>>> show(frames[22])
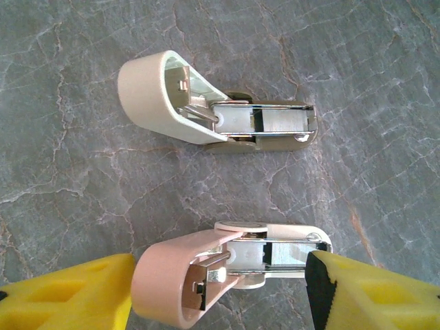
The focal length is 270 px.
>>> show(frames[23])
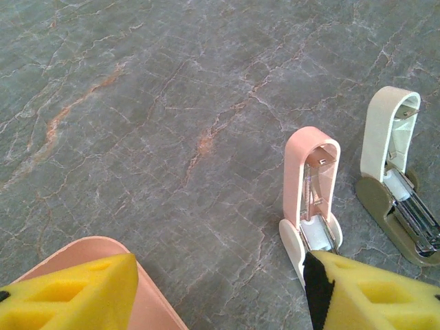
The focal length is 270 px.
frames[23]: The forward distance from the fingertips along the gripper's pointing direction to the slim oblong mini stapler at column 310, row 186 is 6.0 centimetres.
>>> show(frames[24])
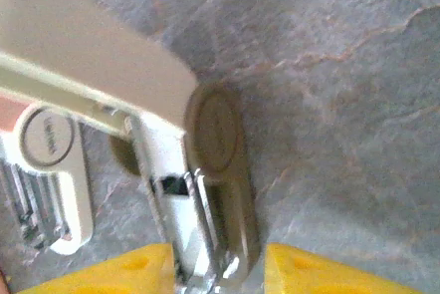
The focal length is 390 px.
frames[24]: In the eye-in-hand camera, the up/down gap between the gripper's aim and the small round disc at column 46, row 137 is 1.0 centimetres up.
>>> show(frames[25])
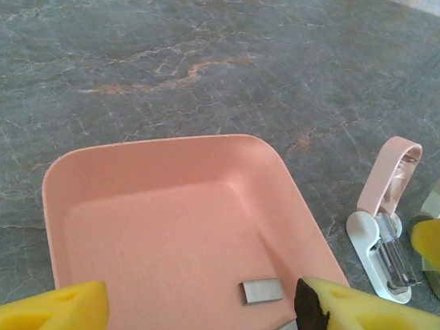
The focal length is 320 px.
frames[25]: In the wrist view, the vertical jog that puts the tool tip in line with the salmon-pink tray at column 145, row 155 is 1.0 centimetres up.
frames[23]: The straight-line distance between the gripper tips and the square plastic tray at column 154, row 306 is 8.1 centimetres.
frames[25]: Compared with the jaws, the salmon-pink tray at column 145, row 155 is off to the left.
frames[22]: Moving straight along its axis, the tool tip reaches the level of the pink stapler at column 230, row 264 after 2.1 centimetres.
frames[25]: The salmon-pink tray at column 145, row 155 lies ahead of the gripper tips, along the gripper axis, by 8.8 centimetres.
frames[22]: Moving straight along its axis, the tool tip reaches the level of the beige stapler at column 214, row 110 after 5.6 centimetres.
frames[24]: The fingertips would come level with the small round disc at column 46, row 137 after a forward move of 4.4 centimetres.
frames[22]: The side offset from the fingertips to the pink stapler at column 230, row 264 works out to 0.5 centimetres right.
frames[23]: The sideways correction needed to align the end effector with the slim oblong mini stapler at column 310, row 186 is 4.9 centimetres right.
